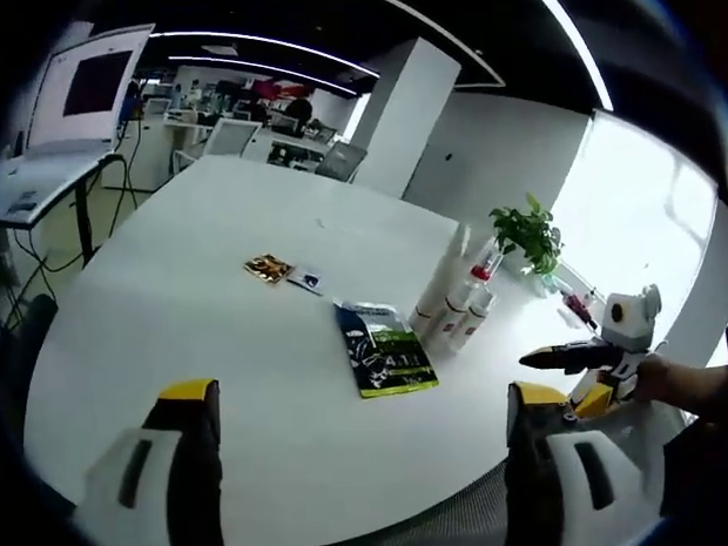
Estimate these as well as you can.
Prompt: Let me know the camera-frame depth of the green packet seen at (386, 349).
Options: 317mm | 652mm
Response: 317mm

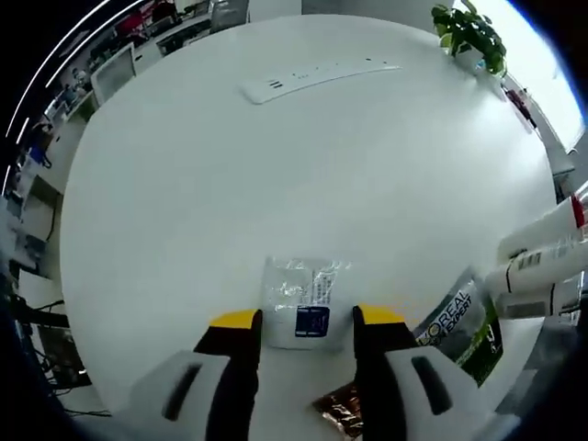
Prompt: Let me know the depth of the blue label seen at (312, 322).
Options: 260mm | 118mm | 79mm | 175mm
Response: 118mm

